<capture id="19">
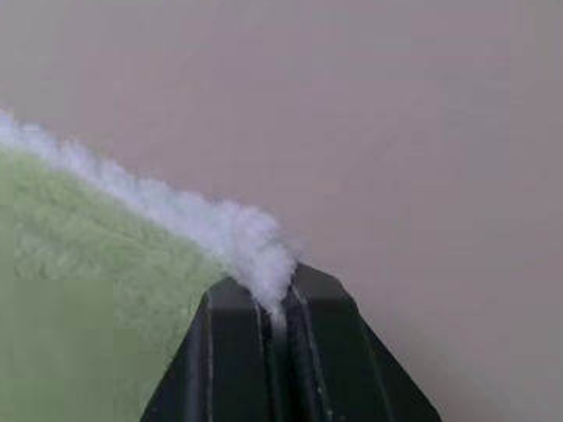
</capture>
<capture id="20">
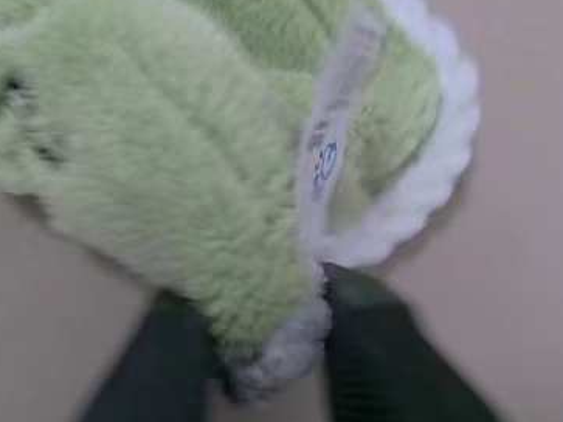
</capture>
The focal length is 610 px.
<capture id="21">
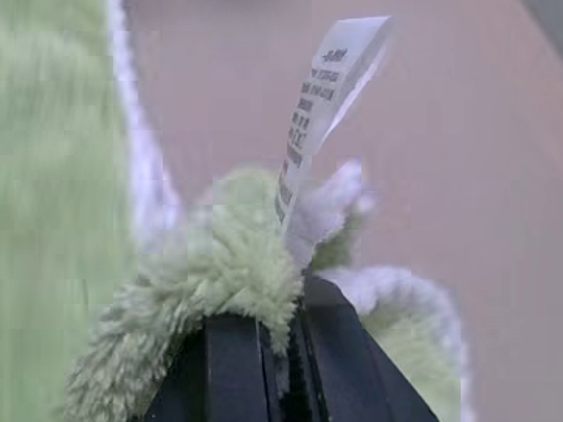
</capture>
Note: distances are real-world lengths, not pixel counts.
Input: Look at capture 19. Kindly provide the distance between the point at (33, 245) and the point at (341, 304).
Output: 62 millimetres
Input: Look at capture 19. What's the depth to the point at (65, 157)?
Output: 120 millimetres
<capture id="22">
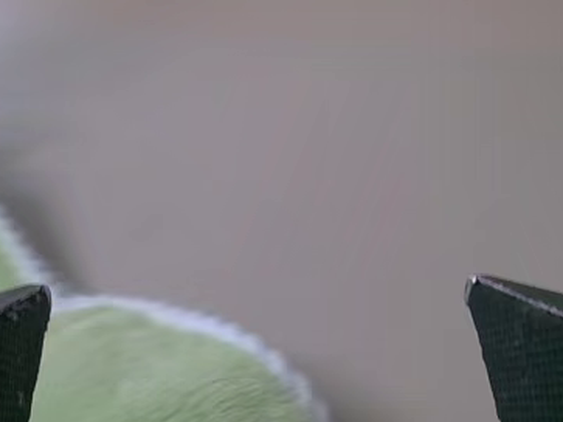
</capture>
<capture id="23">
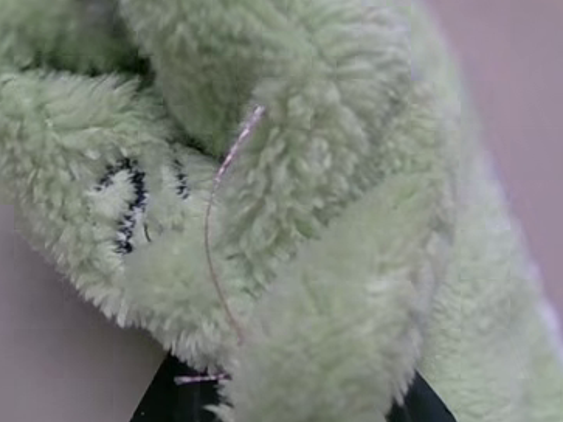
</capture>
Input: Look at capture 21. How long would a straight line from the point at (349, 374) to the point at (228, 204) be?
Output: 32 millimetres
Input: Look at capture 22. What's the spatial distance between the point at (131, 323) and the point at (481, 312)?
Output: 124 millimetres
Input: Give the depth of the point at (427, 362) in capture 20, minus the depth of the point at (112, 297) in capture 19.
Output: -30 millimetres
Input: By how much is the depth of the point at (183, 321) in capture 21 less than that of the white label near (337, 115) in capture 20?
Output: 22 millimetres
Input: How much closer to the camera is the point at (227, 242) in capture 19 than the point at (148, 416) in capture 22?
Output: 59 millimetres
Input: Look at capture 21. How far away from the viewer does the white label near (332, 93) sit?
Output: 90 millimetres
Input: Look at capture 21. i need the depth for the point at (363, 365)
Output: 70 millimetres
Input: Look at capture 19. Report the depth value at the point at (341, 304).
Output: 77 millimetres
